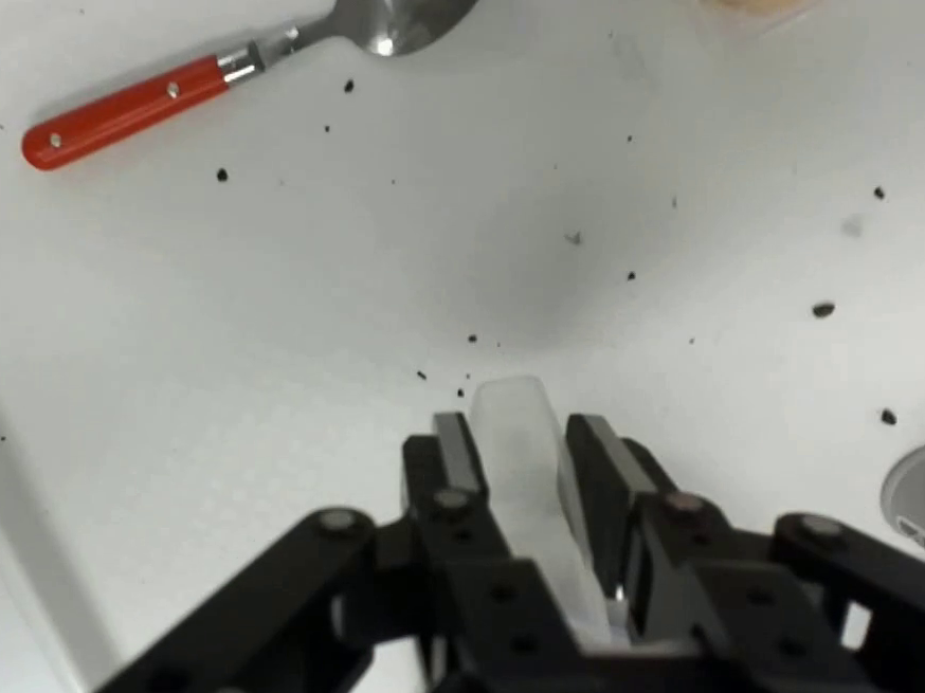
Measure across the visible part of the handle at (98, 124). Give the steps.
Physical span: about 8.4 cm
Edges: (25, 156), (223, 71)
Span in the image = sqrt((223 - 25)^2 + (156 - 71)^2) = 215 px
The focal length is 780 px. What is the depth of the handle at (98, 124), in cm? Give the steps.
Depth = focal length * physical span / span in the image = 780 * 8.4 / 215 = 30.5 cm
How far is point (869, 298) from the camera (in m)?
0.31
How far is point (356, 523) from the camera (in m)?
0.12
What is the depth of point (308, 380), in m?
0.34
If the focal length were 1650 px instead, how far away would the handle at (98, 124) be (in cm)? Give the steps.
Depth = focal length * physical span / span in the image = 1650 * 8.4 / 215 = 64.5 cm
